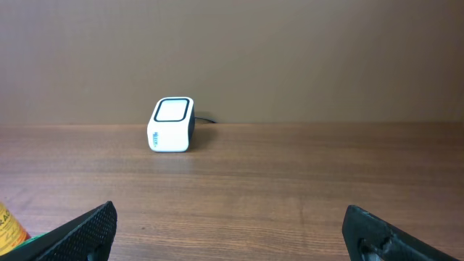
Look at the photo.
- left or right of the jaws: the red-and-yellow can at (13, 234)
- Should be left.
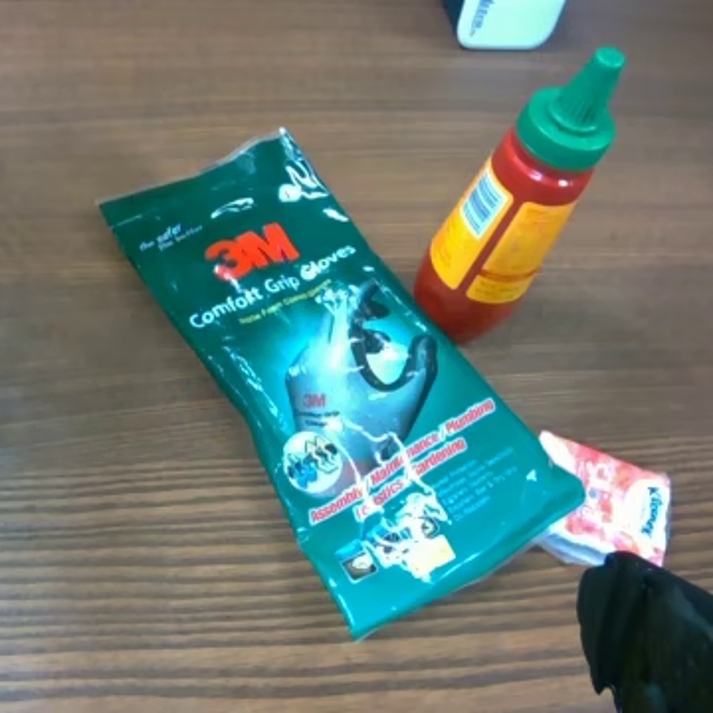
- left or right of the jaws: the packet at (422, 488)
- Should be right.
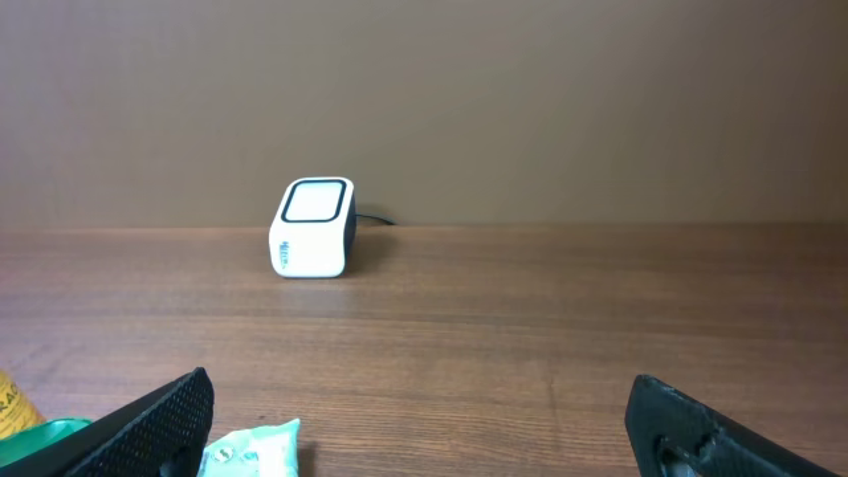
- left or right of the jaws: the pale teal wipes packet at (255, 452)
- Should be left.
